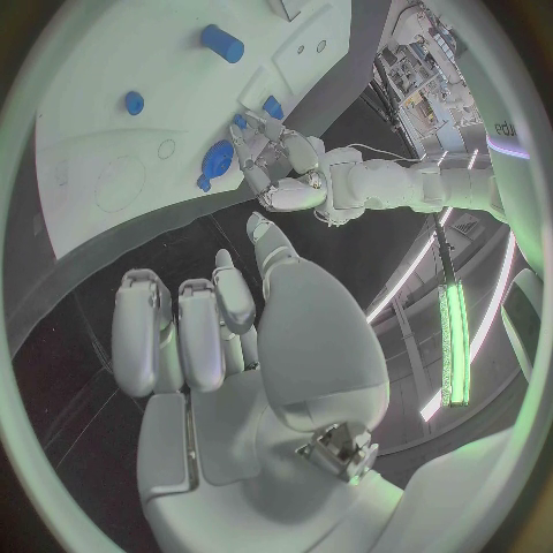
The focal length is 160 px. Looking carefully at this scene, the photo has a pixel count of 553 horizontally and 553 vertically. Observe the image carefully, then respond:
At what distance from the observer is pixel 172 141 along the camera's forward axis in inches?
5.33

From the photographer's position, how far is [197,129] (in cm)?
15.2

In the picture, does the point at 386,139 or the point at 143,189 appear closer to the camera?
the point at 143,189

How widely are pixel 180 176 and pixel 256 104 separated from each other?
0.480 feet

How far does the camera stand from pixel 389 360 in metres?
1.894

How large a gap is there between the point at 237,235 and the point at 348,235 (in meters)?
0.750

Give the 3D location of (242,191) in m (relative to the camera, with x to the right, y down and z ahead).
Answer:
(-0.091, -0.217, 0.468)

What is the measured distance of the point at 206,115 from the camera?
0.145m

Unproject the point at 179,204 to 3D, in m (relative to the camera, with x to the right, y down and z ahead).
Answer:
(-0.169, -0.106, 0.246)

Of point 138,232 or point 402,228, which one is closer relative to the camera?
point 138,232

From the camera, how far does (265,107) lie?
192mm

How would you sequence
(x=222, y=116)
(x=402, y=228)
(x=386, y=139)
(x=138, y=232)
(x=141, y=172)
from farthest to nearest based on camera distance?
1. (x=402, y=228)
2. (x=386, y=139)
3. (x=138, y=232)
4. (x=222, y=116)
5. (x=141, y=172)

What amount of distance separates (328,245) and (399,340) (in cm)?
213.6

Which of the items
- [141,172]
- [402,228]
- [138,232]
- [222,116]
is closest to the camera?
[141,172]

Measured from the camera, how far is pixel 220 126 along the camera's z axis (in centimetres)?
17.8

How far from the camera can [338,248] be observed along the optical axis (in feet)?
3.185

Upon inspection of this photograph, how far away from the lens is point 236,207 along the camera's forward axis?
3.303 feet

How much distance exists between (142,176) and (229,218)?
92.9 cm

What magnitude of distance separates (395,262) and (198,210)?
48.36 inches

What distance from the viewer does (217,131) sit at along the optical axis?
7.20 inches

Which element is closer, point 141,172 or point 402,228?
point 141,172

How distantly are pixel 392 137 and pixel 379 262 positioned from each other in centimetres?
67.8

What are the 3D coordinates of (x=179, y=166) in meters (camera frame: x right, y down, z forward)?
(-0.130, -0.124, 0.177)
